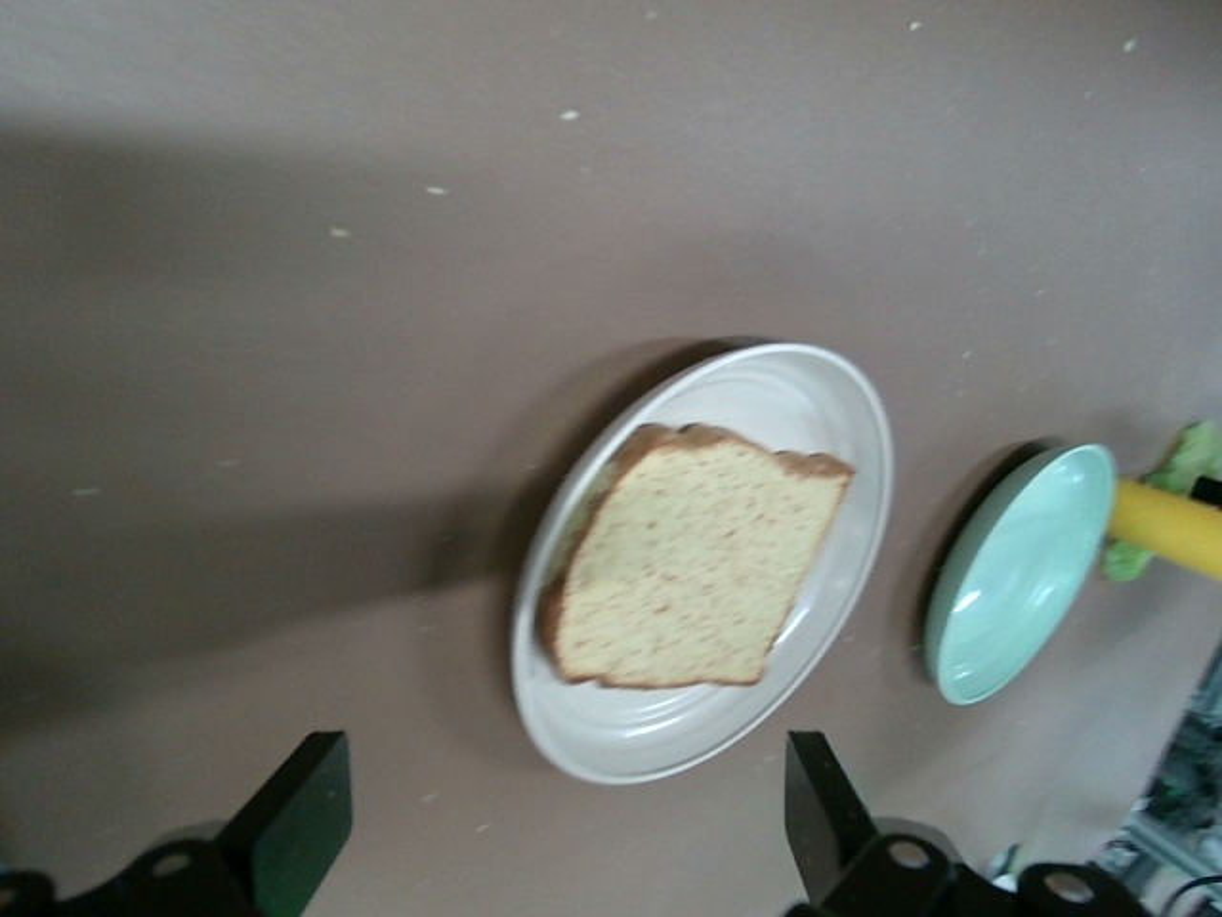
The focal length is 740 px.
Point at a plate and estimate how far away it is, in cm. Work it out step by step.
Pixel: (791, 396)
Opposite edges: (551, 762), (843, 360)
Size in the image = sqrt((843 - 551)**2 + (762 - 360)**2) = 497 px
Physical size ~ 20.2 cm
Distance = focal length * physical size / size in the image = 740 * 20.2 / 497 = 30.1 cm
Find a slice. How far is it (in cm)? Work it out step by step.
Pixel: (697, 545)
Opposite edges: (630, 687), (742, 440)
Size in the image = sqrt((742 - 630)**2 + (687 - 440)**2) = 271 px
Physical size ~ 11.6 cm
Distance = focal length * physical size / size in the image = 740 * 11.6 / 271 = 31.7 cm
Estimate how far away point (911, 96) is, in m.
0.30
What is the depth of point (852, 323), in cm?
33.7
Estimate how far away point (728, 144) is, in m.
0.26
